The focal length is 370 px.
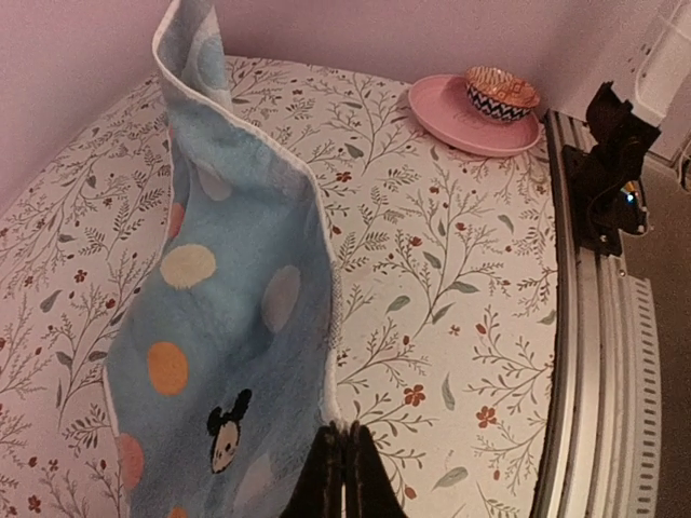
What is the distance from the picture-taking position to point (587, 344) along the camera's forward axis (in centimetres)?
29.6

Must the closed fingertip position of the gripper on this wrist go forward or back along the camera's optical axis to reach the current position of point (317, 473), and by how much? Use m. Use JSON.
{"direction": "back", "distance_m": 0.025}

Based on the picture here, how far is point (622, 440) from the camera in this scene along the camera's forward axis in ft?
0.78

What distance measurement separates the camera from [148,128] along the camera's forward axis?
0.47 metres

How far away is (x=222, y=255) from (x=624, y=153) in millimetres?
409

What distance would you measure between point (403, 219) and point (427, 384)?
17.3 cm

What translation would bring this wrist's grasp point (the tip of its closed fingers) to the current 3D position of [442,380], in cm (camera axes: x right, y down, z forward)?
(8.1, 5.1, 18.7)

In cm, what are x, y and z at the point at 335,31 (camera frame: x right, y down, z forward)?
(-1.3, -39.0, 56.5)

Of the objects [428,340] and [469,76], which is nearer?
[428,340]

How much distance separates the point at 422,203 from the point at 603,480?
333 millimetres

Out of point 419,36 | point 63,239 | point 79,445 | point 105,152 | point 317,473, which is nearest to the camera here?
point 317,473

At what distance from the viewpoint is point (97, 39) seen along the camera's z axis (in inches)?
17.67

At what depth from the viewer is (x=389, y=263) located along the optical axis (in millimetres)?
345

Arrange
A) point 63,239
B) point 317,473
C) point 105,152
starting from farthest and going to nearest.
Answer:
point 105,152, point 63,239, point 317,473

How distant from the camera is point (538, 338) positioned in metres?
0.30

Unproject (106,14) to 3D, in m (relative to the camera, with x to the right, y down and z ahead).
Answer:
(-0.398, -0.404, 0.441)

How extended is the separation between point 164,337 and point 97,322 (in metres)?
0.12

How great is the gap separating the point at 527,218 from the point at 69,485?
1.740 ft

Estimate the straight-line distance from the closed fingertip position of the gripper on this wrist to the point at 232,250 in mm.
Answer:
188

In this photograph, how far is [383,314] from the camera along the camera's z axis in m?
0.32

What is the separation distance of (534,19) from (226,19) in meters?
0.56

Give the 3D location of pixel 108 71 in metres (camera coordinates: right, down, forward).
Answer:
(-0.409, -0.320, 0.501)

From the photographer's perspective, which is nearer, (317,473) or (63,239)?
(317,473)

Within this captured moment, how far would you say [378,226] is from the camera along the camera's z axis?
373 mm

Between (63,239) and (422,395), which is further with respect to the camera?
(63,239)

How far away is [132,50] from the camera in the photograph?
53.1cm

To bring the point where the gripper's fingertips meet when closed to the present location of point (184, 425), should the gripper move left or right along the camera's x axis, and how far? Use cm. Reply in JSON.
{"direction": "left", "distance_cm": 11.1}
